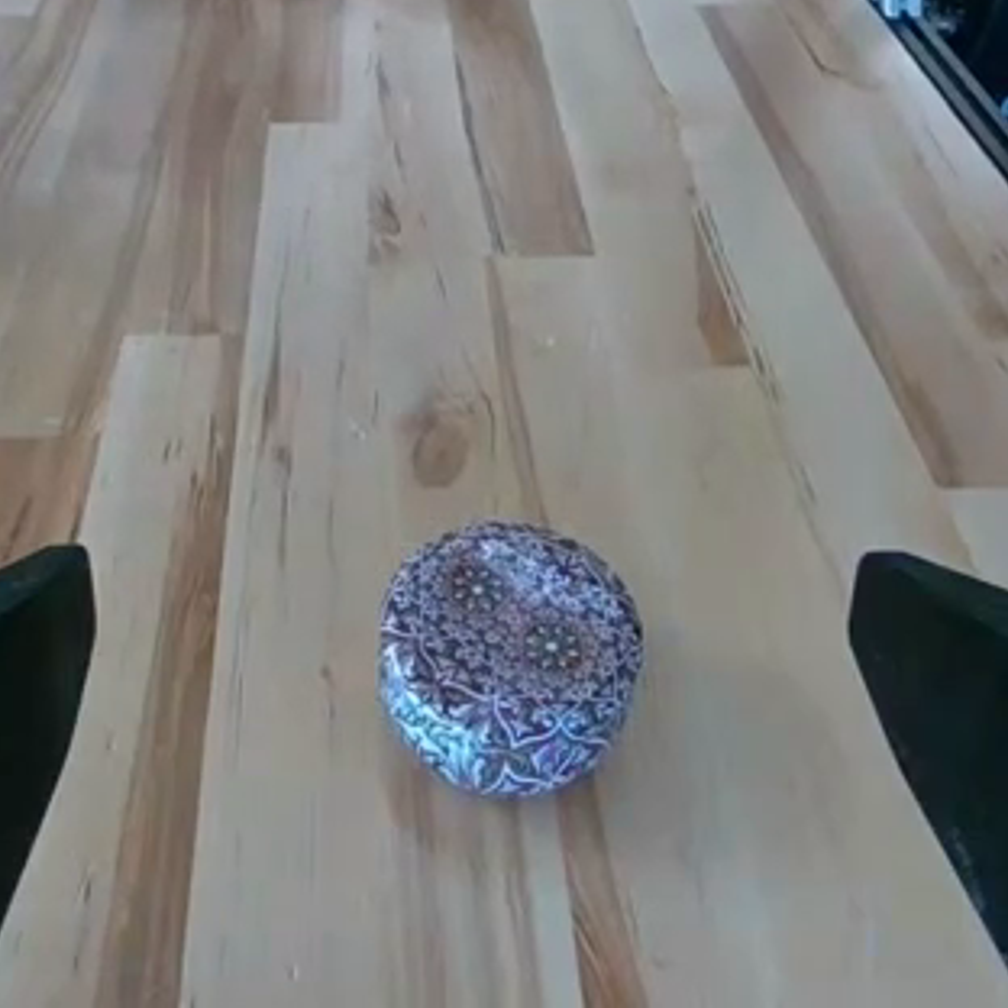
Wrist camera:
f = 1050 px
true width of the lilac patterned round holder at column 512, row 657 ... 0.06 m
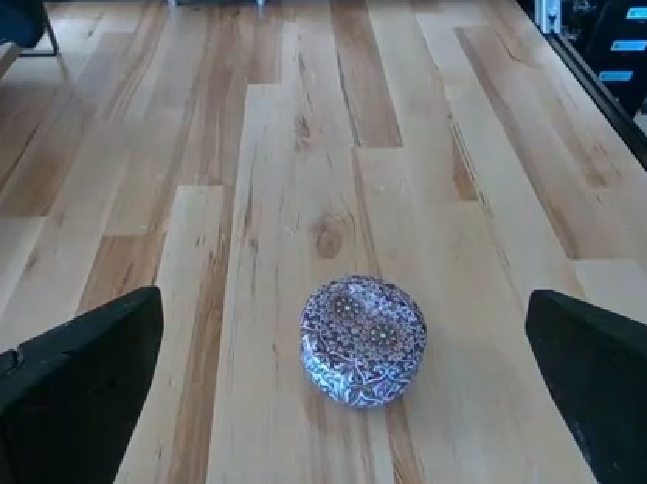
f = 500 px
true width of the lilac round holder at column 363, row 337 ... 0.06 m
